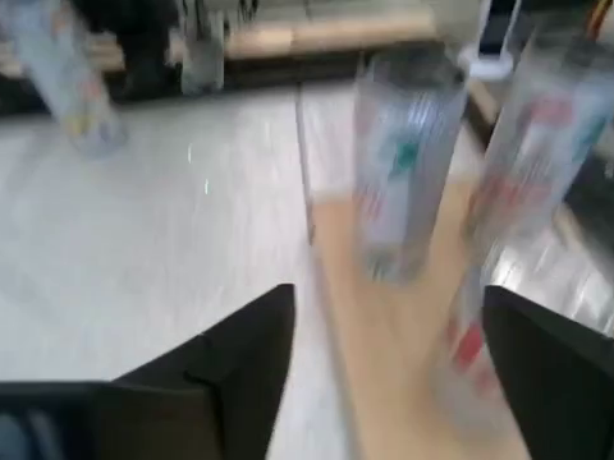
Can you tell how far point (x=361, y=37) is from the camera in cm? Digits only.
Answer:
58.5
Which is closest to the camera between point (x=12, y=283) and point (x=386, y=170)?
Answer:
point (x=386, y=170)
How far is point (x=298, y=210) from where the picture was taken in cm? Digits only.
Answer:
41.5
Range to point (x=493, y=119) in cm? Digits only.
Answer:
44.9
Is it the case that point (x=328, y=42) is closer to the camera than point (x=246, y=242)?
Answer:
Nope
